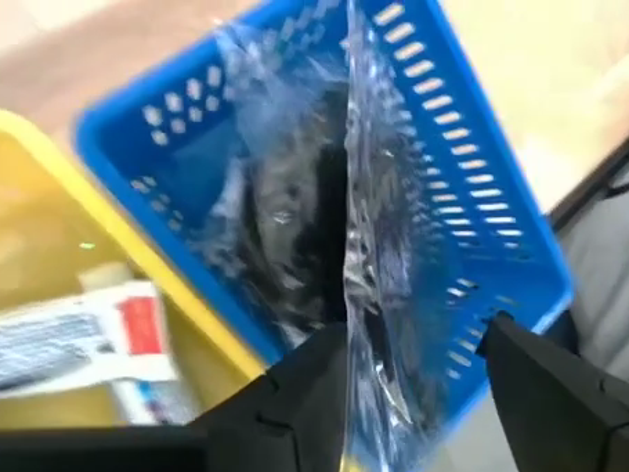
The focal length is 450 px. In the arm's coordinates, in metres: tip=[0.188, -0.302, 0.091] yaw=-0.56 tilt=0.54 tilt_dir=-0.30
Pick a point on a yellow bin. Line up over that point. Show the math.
Yellow bin: pixel (13, 195)
Spot straight below the gripper: (288, 257)
Gap right in the image ≈ -0.090 m
Gap up in the image ≈ 0.029 m
Image right, in the arm's axes = (cos(yaw), sin(yaw)) = (cos(-0.56), sin(-0.56)) = (0.847, -0.531)
Image up, in the arm's axes = (-sin(yaw), cos(yaw)) = (0.531, 0.847)
Move = gap right × image right + gap up × image up = -0.090 × (0.847, -0.531) + 0.029 × (0.531, 0.847) = (-0.061, 0.072) m
Target = tip + move = (0.188, -0.302) + (-0.061, 0.072) = (0.127, -0.230) m
Distance to move = √((-0.061)² + 0.072²) = 0.094 m
Lined up to begin with (within 0.02 m)? 0.094 ≥ 0.02, so no
